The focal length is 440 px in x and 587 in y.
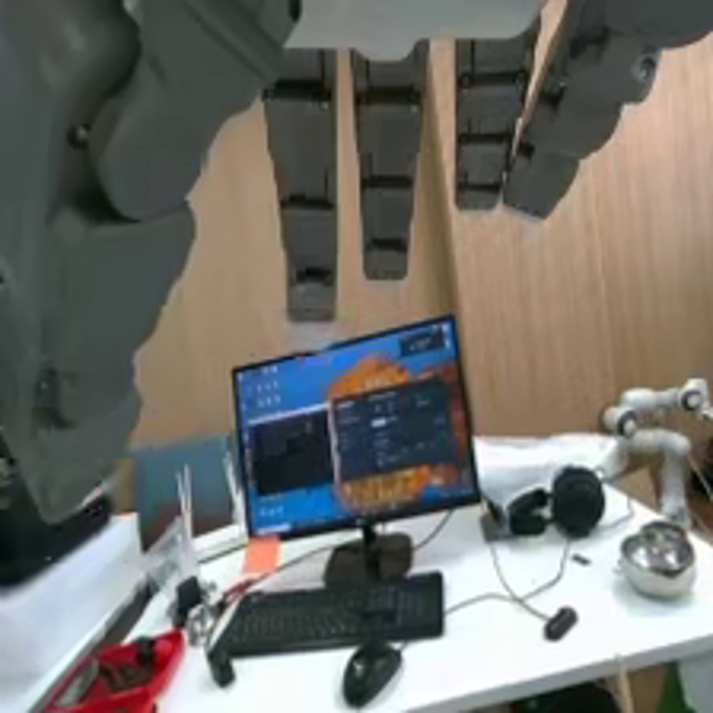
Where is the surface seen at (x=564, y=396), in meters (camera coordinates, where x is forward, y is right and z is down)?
(2.610, 1.223, 0.188)

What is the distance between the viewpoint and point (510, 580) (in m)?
0.833

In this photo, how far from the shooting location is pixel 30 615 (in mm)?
898

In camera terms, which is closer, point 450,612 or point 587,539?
point 450,612

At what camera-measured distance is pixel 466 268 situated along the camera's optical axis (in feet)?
8.582

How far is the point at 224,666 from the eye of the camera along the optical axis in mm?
750

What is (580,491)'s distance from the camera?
91.4cm

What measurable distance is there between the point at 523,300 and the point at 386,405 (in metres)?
1.880

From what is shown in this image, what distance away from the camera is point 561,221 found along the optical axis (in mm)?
2617

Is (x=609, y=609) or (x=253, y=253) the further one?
(x=253, y=253)

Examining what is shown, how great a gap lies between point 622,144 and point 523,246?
0.780m

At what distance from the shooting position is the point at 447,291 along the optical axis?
9.242 ft

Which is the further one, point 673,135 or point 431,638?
point 673,135

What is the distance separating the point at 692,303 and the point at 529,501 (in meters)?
2.337

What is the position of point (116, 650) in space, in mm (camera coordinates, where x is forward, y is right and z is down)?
(841, -477, 434)

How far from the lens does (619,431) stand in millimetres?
2334

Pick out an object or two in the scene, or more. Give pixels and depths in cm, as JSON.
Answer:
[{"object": "monitor", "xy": [358, 428], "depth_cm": 100.7}]

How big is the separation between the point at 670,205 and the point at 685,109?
0.453 m
